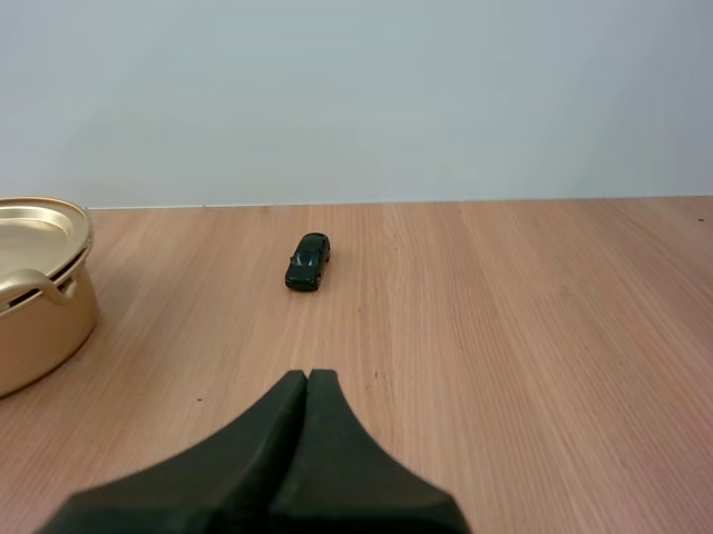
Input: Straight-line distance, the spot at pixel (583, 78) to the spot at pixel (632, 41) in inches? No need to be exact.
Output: 2 inches.
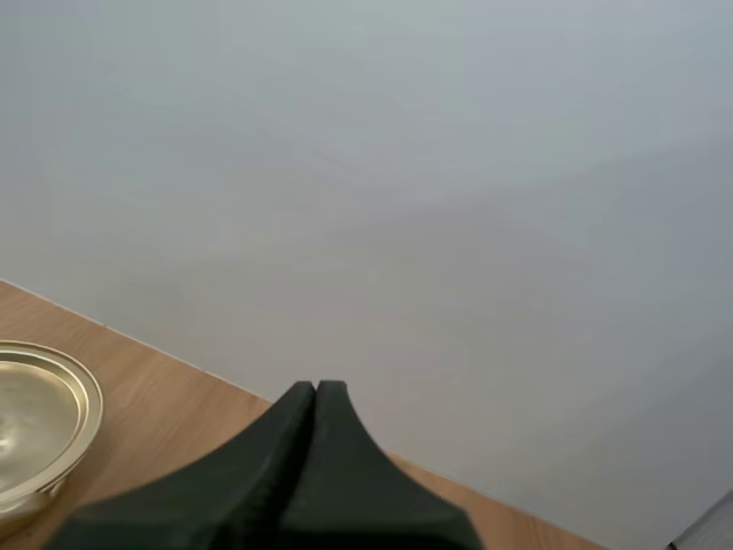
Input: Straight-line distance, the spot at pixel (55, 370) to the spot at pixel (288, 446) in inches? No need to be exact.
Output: 16 inches.
